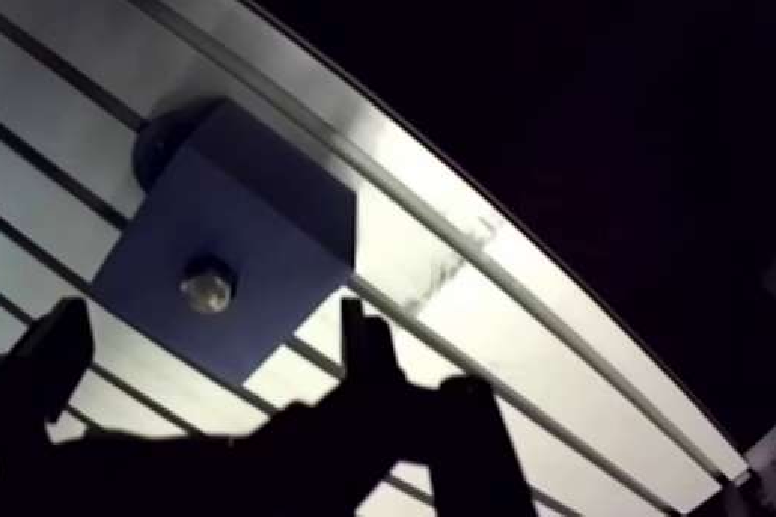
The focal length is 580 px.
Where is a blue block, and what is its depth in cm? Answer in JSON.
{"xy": [244, 205], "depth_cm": 19.6}
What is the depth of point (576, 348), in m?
0.306
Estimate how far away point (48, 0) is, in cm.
23.0
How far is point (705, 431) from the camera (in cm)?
32.4
